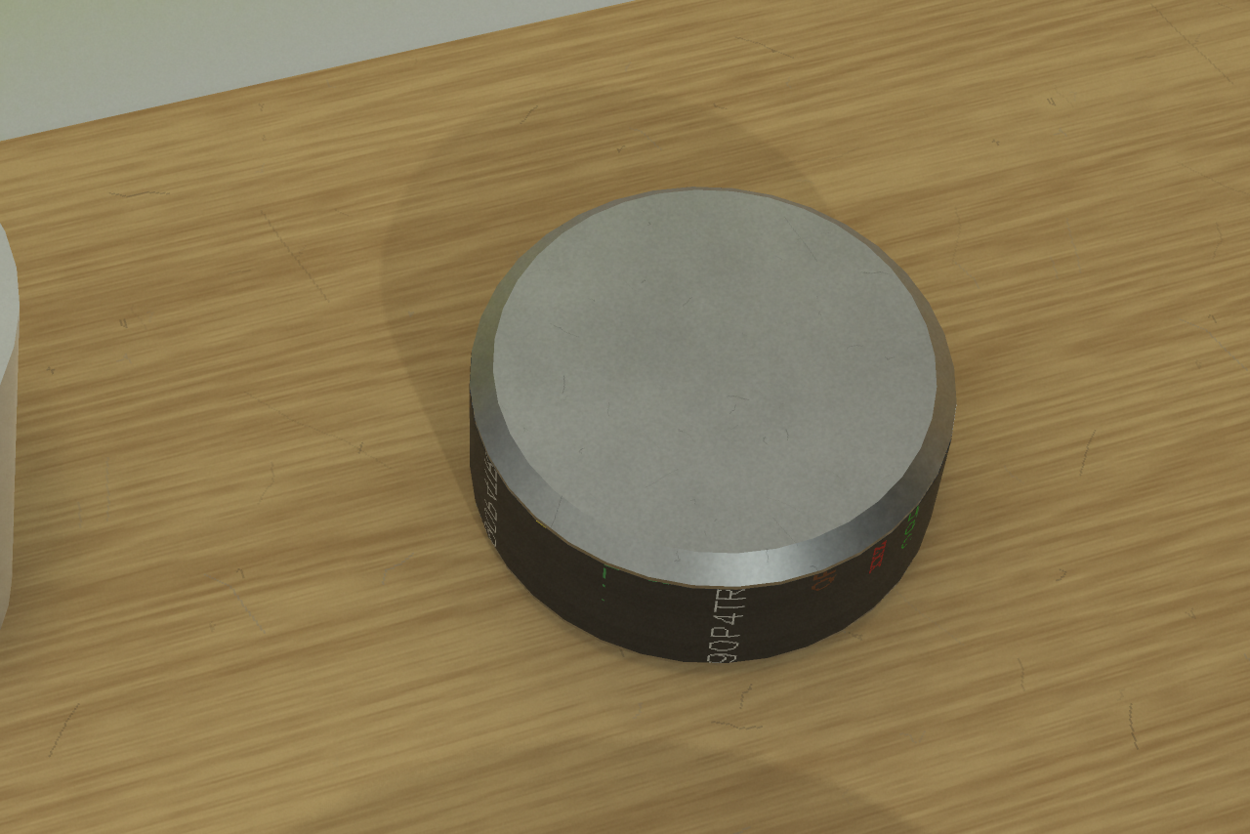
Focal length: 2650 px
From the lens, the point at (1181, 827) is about 17.8 inches away.
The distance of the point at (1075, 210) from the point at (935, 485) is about 3.7 inches.
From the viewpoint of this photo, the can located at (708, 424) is 17.8 inches away.
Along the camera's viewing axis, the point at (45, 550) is 18.6 inches out.
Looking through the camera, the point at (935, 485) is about 18.0 inches away.
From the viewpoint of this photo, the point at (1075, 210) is 20.7 inches away.
